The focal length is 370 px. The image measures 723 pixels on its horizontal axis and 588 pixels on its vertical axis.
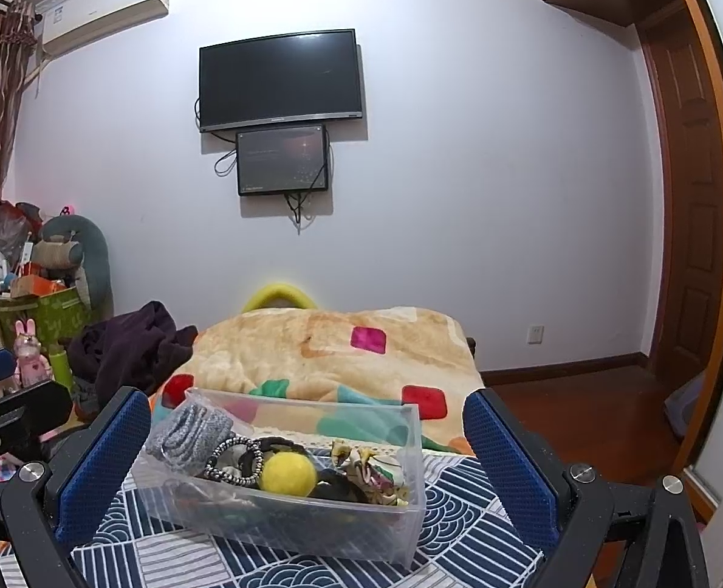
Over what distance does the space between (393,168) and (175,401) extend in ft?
4.21

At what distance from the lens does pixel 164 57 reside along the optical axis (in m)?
1.39

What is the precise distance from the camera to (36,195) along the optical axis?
1.48 m

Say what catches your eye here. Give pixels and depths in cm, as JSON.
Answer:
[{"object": "bin", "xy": [316, 531], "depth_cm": 24.7}, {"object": "ball", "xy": [288, 474], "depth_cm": 26.5}]

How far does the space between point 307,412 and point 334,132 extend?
1404mm

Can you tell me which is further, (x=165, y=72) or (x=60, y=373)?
(x=165, y=72)

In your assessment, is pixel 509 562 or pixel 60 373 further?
pixel 60 373

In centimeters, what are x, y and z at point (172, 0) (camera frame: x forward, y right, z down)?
(132.0, -90.9, -154.4)

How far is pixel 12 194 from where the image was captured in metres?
1.46

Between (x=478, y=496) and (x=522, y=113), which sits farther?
(x=522, y=113)

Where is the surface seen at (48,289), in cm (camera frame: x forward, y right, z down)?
(124.1, -137.0, -1.5)

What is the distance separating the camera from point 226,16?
1372 millimetres

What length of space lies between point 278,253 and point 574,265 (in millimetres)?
1475

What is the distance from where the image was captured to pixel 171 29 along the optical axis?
53.59 inches

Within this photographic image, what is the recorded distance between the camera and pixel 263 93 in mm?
1415

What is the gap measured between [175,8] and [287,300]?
1.64 meters

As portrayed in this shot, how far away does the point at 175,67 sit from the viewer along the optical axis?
1413 mm

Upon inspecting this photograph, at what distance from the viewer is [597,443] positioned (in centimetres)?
125.4
